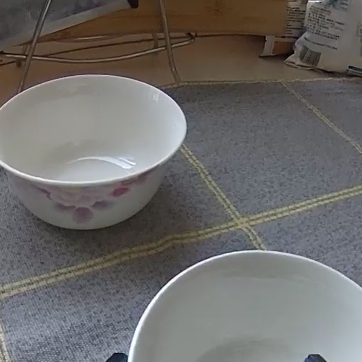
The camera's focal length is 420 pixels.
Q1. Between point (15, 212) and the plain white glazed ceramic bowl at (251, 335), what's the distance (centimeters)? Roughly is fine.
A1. 16 centimeters

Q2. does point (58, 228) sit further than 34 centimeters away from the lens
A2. no

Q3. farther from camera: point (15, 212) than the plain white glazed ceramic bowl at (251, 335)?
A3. yes

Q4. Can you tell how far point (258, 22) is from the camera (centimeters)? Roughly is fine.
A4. 38 centimeters

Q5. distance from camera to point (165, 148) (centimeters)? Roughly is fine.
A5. 24 centimeters

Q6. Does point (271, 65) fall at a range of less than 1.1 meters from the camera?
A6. yes

